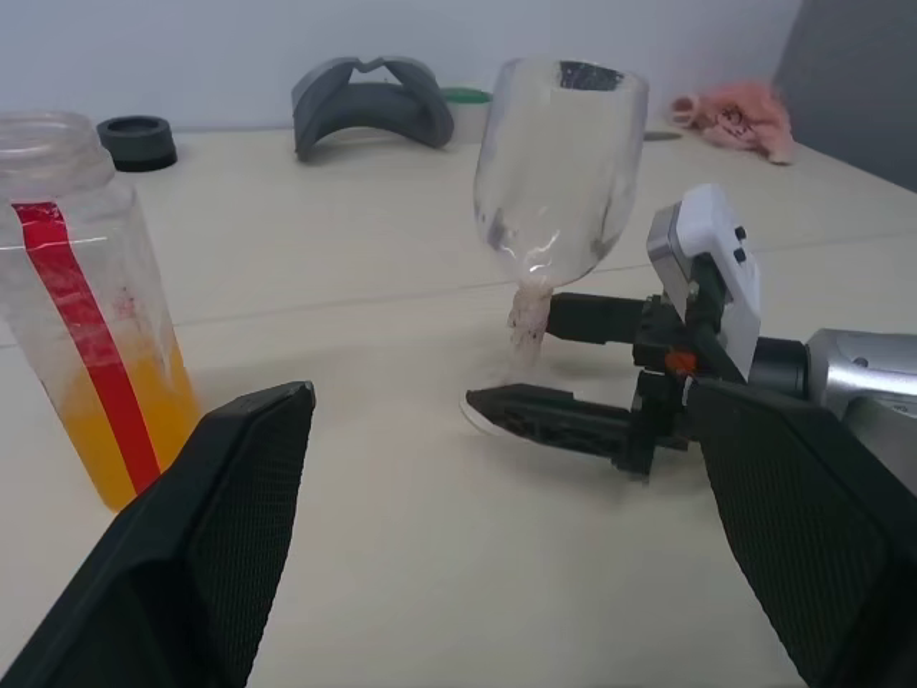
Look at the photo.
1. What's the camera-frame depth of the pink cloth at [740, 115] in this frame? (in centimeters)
Roughly 75.8 centimeters.
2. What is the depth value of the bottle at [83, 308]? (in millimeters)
Maybe 189 millimeters.
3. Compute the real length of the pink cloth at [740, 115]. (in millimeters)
Estimated 164 millimeters.
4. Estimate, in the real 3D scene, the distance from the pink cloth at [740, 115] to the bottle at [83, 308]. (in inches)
Roughly 32.4 inches in a straight line.
